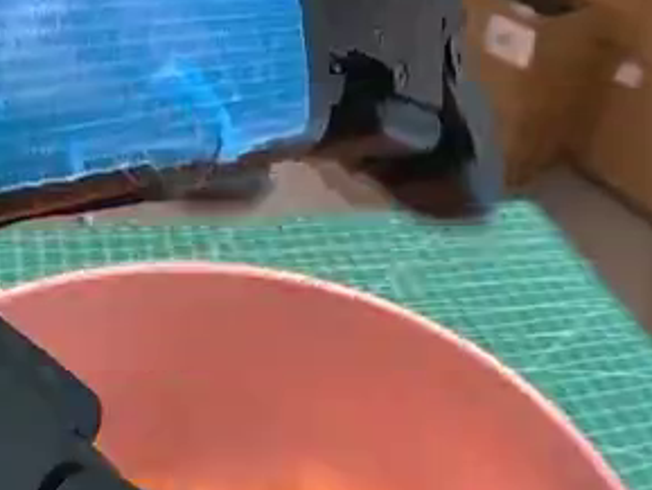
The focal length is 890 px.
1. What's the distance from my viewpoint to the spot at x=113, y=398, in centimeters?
25.2 centimeters
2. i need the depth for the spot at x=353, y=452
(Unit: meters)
0.261 meters
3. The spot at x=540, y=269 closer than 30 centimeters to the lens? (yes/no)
no
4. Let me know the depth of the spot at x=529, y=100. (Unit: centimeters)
177.5 centimeters
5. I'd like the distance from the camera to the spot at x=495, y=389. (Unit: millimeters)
240 millimeters
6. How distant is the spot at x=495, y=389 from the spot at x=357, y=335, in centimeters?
4.2 centimeters
